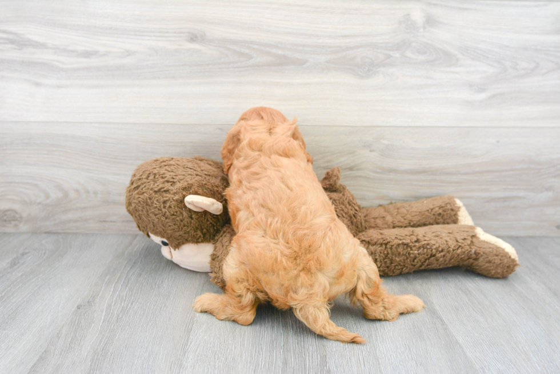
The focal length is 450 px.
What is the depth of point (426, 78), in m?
0.72
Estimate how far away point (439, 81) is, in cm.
72.5
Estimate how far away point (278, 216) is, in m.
0.54
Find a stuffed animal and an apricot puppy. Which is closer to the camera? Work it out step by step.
Stuffed animal: pixel (380, 230), depth ≈ 68.4 cm
Apricot puppy: pixel (291, 236), depth ≈ 52.4 cm
Depths: 52.4 < 68.4
Closer: apricot puppy
